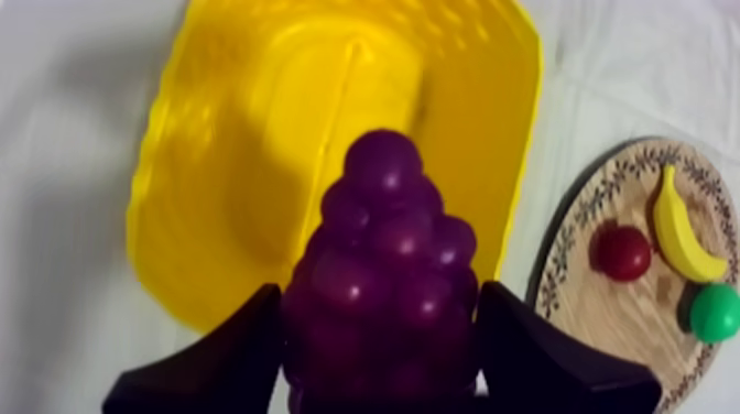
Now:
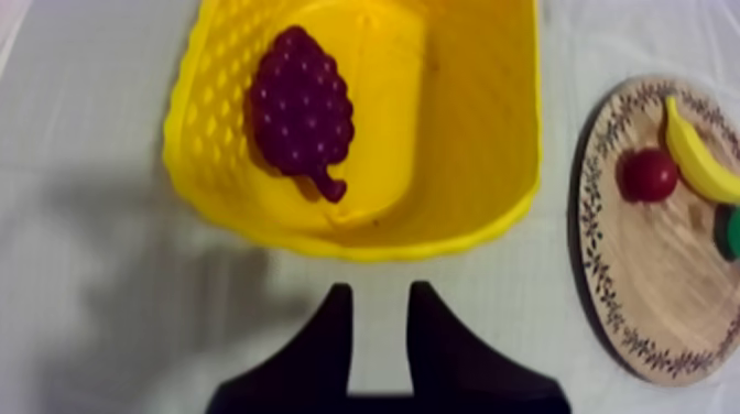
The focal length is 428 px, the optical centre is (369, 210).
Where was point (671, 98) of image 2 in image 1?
[670, 167]
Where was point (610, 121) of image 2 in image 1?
[598, 189]
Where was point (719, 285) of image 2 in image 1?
[669, 355]
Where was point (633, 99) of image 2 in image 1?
[630, 165]
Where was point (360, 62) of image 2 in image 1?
[342, 100]
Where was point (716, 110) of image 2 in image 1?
[715, 181]
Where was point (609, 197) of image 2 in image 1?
[576, 268]
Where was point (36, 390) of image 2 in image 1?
[18, 378]
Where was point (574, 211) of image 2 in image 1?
[536, 279]
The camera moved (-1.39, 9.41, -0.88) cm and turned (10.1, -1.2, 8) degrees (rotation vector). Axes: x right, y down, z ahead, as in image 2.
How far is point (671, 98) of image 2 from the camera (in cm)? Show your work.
In image 1: (670, 167)
Lens distortion: too large to triangulate
Estimated depth ≈ 35.0 cm
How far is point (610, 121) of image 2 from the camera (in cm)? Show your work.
In image 1: (598, 189)
Lens distortion: too large to triangulate
Estimated depth ≈ 34.1 cm
